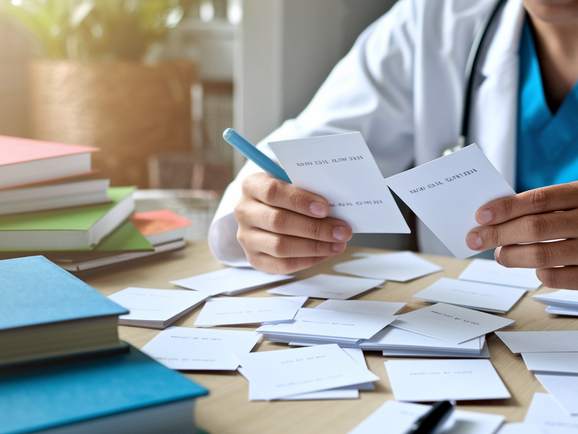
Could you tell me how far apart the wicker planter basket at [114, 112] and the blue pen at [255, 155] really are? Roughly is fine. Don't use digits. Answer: Five feet.
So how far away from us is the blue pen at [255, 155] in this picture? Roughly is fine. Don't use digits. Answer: Three feet.
